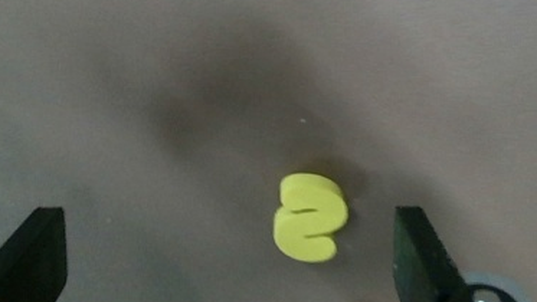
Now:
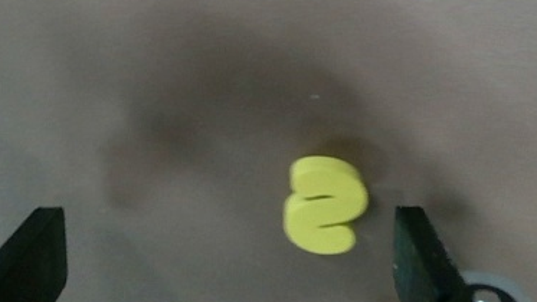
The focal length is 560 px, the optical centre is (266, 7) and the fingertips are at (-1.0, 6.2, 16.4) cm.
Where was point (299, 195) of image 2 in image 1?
[287, 208]
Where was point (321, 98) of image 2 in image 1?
[308, 120]
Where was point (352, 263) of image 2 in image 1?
[332, 270]
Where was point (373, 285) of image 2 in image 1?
[350, 289]
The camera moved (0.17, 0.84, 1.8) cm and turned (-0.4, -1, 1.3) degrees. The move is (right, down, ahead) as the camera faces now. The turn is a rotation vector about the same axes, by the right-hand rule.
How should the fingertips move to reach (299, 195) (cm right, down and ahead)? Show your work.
In image 1: (287, 208)
Lens distortion: small
Without the rotation = (287, 208) rotated by (0.4, 1, -1.3) degrees = (301, 203)
Disparity in y = 203 − 195 = 8 px, too small to triangulate
Depth ≈ 14.4 cm
Right of the camera = (x − centre x) × depth / focal length = (299 − 266) × 14.4 / 560 = 0.8 cm
Down from the camera = (y − centre y) × depth / focal length = (195 − 7) × 14.4 / 560 = 4.8 cm
From the fingertips = (right, down, depth) − fingertips = (0.8, 4.8, 14.4) − (-1.0, 6.2, 16.4) = (1.8, -1.4, -2.0) cm
Between the fingers? maybe
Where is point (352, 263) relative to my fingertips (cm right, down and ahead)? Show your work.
In image 1: (332, 270)
Lens distortion: small
Without the rotation = (332, 270) rotated by (0.4, 1, -1.3) degrees = (348, 264)
Disparity in x = 348 − 352 = -4 px, too small to triangulate
Depth ≈ 15.5 cm
Right of the camera = (x − centre x) × depth / focal length = (352 − 266) × 15.5 / 560 = 2.4 cm
Down from the camera = (y − centre y) × depth / focal length = (263 − 7) × 15.5 / 560 = 7.1 cm
From the fingertips = (right, down, depth) − fingertips = (2.4, 7.1, 15.5) − (-1.0, 6.2, 16.4) = (3.4, 0.9, -0.9) cm
Between the fingers? maybe
